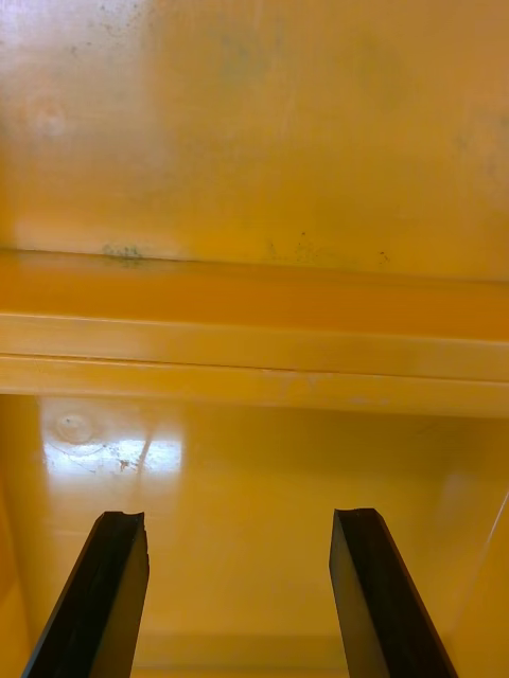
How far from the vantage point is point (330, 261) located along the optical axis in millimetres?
192

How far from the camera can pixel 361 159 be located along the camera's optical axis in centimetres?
17.6

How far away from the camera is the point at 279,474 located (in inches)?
9.38

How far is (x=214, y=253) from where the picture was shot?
0.190m

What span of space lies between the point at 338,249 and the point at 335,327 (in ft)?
0.207

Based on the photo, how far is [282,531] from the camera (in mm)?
255

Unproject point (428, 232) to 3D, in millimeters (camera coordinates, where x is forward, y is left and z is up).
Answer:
(188, -84, 44)

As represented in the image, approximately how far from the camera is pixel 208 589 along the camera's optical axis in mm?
274

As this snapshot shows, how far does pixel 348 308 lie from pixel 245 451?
114 millimetres

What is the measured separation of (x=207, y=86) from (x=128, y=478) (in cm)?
20.3

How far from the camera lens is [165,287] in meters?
0.162

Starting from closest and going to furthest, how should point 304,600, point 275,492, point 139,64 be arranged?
point 139,64 < point 275,492 < point 304,600

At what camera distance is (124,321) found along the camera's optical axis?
135mm

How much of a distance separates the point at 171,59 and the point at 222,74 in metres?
0.020

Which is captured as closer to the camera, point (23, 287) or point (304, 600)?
point (23, 287)

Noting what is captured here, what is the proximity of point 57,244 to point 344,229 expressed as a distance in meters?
0.129

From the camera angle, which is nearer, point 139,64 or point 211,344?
point 211,344

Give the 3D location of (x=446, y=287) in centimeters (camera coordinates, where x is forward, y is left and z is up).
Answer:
(18.8, -9.2, 1.9)

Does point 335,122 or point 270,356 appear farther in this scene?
point 335,122

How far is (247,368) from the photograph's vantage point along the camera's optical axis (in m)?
0.142

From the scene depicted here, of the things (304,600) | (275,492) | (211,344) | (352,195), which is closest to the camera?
(211,344)

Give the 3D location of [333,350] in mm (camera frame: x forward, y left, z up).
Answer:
(140, -30, -7)
